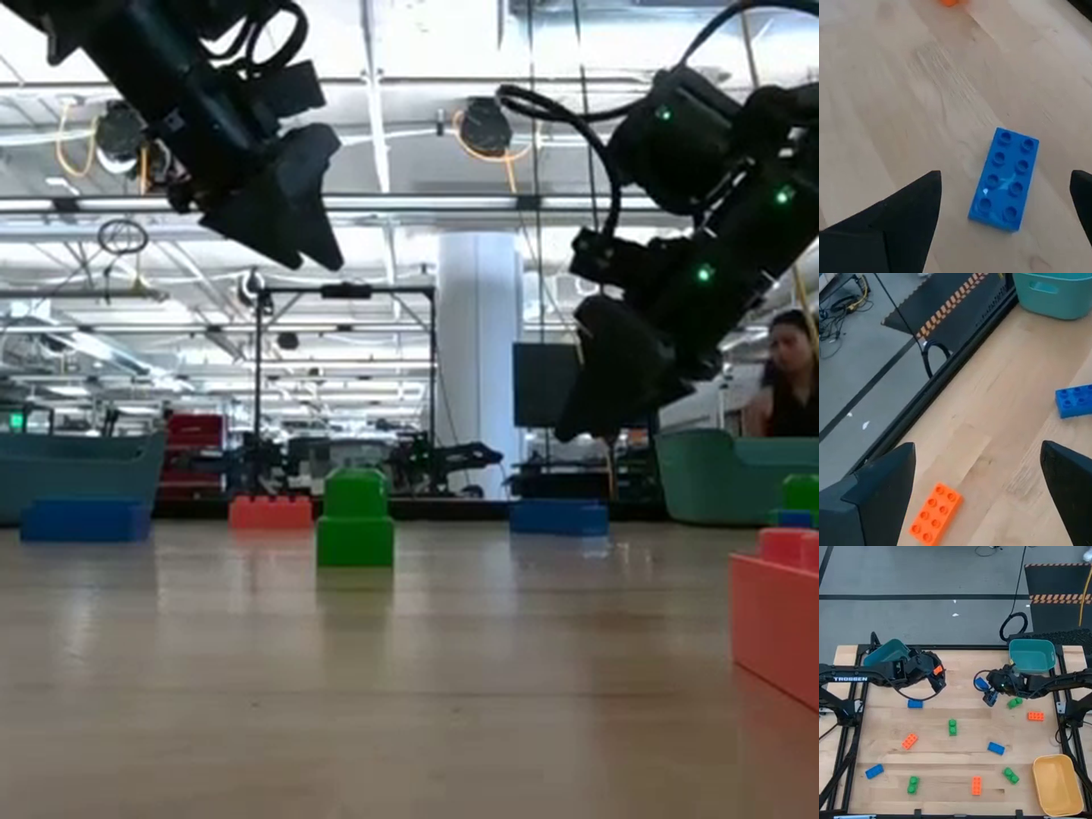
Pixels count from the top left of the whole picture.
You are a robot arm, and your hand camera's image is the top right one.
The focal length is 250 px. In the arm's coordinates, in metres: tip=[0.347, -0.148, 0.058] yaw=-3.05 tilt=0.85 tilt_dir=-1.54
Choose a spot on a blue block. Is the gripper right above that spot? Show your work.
Blue block: at (1004, 178)
Spot straight below the gripper: (994, 203)
Error right in the picture ~ 0.007 m
Error up in the picture ~ 0.016 m
Picture right, in the arm's axes = (cos(yaw), sin(yaw)) = (cos(-3.05), sin(-3.05)) = (-0.996, -0.091)
Picture up, in the arm's axes = (-sin(yaw), cos(yaw)) = (0.091, -0.996)
Move = error right * picture right + error up * picture up = 0.007 * (-0.996, -0.091) + 0.016 * (0.091, -0.996) = (-0.006, -0.017) m
Target = tip + move = (0.347, -0.148) + (-0.006, -0.017) = (0.341, -0.165) m
Distance to move = sqrt((-0.006)**2 + (-0.017)**2) = 0.018 m
Lined up (within 0.02 m)? 0.018 < 0.02, so yes
